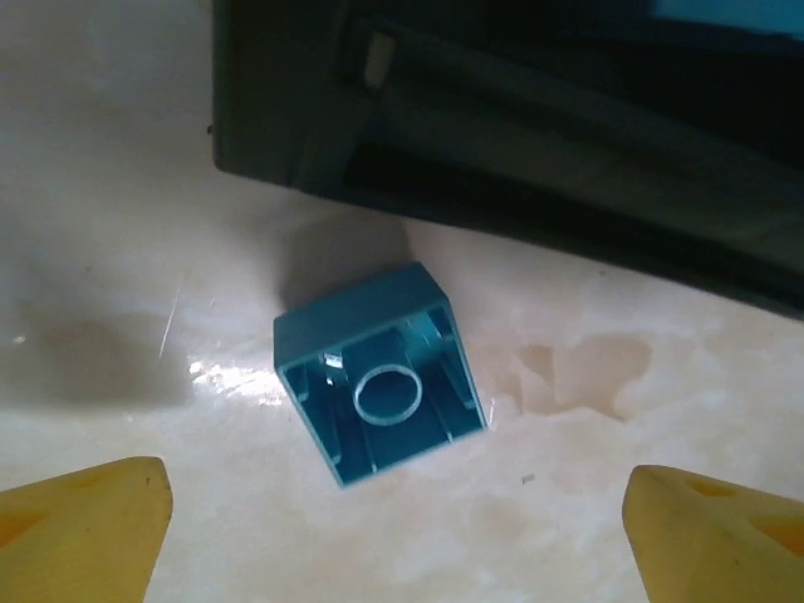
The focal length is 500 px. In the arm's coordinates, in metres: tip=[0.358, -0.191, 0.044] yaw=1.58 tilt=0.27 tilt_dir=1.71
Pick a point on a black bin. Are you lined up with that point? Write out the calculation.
Black bin: at (528, 150)
Going straight down, the gripper lands at: (391, 469)
Gap right in the image ≈ 0.014 m
Gap up in the image ≈ 0.062 m
Image right, in the arm's axes = (cos(yaw), sin(yaw)) = (cos(1.58), sin(1.58)) = (-0.009, 1.000)
Image up, in the arm's axes = (-sin(yaw), cos(yaw)) = (-1.000, -0.009)
Move = gap right * image right + gap up * image up = 0.014 * (-0.009, 1.000) + 0.062 * (-1.000, -0.009) = (-0.062, 0.013) m
Target = tip + move = (0.358, -0.191) + (-0.062, 0.013) = (0.296, -0.178) m
Length of the move = sqrt((-0.062)^2 + 0.013^2) = 0.063 m
Lined up (within 0.02 m)? 0.063 >= 0.02, so no
